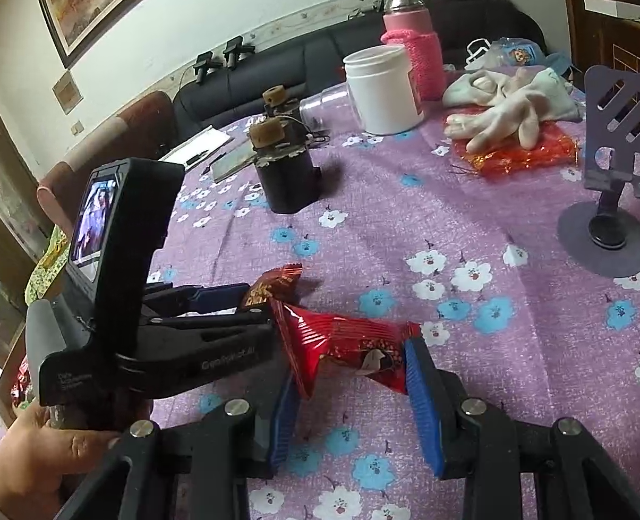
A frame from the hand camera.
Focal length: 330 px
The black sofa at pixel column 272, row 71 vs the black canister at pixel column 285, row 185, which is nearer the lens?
The black canister is closest.
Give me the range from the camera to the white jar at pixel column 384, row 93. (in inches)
13.8 inches.
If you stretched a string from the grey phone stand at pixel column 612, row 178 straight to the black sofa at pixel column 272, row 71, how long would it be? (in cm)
roughly 148.1 centimetres
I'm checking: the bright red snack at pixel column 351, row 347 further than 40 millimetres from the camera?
Yep.
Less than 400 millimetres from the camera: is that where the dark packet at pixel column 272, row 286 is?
Yep.
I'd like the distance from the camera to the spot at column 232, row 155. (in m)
Roughly 0.528 metres.
